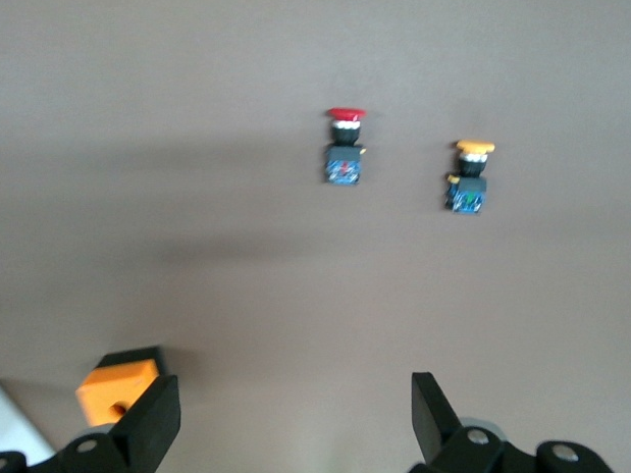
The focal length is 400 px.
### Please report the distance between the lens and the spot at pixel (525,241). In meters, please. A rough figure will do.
0.47

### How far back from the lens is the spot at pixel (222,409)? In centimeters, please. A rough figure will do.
53

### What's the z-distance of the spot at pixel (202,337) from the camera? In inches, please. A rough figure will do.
19

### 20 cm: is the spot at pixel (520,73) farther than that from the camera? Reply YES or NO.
YES.

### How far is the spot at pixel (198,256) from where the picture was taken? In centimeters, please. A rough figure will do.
46

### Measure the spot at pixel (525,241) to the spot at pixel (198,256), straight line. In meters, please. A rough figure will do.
0.39

